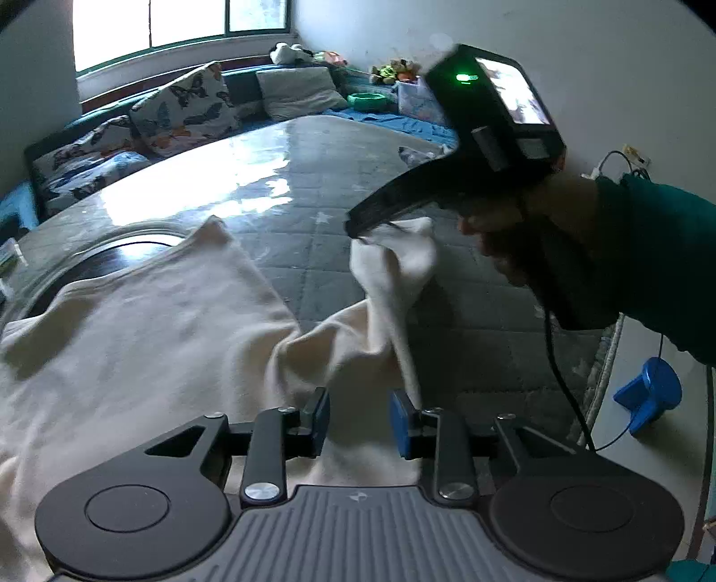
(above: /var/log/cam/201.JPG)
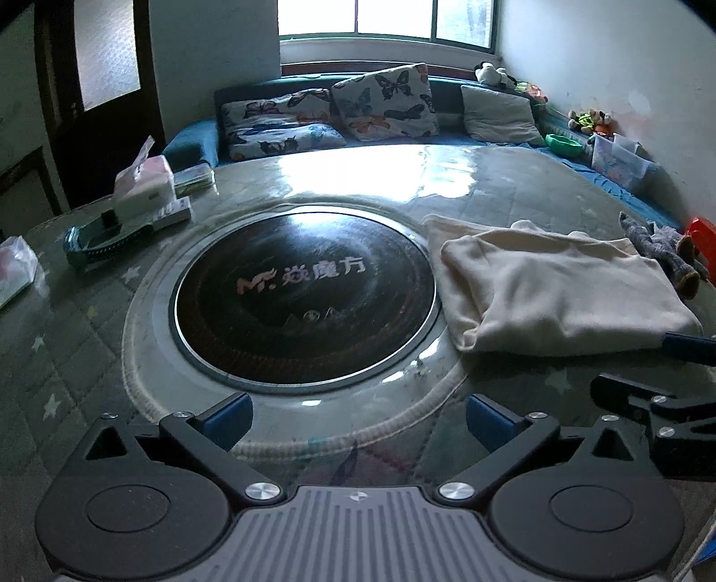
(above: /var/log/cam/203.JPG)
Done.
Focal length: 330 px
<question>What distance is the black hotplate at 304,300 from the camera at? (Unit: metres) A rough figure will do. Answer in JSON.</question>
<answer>{"result_m": 0.26}</answer>
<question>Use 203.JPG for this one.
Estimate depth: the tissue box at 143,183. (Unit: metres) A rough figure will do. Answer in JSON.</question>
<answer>{"result_m": 0.33}</answer>
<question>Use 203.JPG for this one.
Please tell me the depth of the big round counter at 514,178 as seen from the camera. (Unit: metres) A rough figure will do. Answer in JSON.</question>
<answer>{"result_m": 0.47}</answer>
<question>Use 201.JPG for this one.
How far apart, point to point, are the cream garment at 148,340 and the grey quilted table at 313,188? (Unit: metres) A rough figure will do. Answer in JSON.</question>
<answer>{"result_m": 0.27}</answer>
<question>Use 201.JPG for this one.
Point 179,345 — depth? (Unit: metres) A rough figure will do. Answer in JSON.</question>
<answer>{"result_m": 0.21}</answer>
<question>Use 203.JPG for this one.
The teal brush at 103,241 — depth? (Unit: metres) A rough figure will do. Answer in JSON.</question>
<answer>{"result_m": 0.31}</answer>
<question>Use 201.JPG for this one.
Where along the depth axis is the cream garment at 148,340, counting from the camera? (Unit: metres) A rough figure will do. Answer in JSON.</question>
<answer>{"result_m": 0.21}</answer>
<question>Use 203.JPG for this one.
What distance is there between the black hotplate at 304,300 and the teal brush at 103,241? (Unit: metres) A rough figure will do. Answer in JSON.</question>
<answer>{"result_m": 0.29}</answer>
